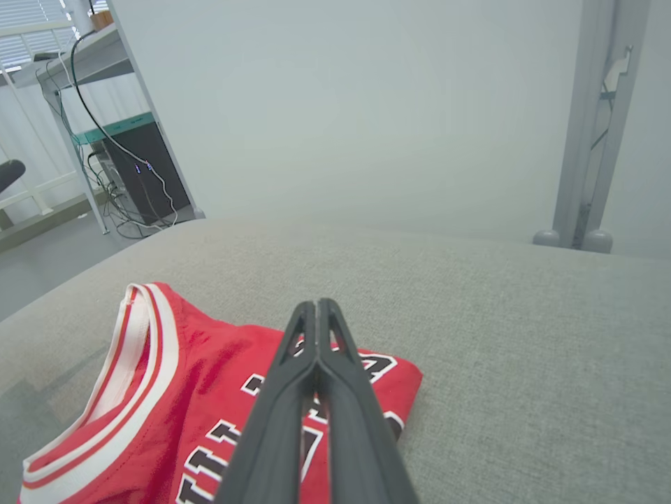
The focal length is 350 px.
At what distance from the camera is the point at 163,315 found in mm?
241

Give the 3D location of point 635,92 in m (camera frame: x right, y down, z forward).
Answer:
(0.395, -0.210, 0.481)

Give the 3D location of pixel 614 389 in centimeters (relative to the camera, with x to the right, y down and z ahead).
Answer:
(15.7, 7.7, 19.4)

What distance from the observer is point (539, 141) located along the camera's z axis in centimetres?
56.0

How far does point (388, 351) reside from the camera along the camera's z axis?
0.808 feet

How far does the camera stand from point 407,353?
9.54 inches

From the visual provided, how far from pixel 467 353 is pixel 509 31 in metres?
0.496

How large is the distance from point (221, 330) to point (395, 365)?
0.419ft

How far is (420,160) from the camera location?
0.668 metres

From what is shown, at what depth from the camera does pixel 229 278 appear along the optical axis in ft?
1.286

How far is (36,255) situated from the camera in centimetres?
163.1

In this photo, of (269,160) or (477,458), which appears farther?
(269,160)

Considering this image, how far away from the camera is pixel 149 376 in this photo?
0.198 metres

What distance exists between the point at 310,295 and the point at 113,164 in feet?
5.308

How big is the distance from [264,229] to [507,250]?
0.327 m

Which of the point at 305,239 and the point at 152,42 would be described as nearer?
the point at 305,239

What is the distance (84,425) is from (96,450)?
1.89 inches

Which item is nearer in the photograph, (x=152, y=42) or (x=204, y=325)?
(x=204, y=325)

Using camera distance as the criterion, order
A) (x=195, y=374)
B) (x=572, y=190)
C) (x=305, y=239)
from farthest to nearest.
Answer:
(x=572, y=190) > (x=305, y=239) > (x=195, y=374)

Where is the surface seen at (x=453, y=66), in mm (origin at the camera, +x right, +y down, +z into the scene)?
(183, -289, 571)

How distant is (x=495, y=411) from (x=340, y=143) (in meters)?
0.634

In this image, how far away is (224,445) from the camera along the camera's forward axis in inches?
6.58

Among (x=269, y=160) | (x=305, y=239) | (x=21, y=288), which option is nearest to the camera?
(x=305, y=239)
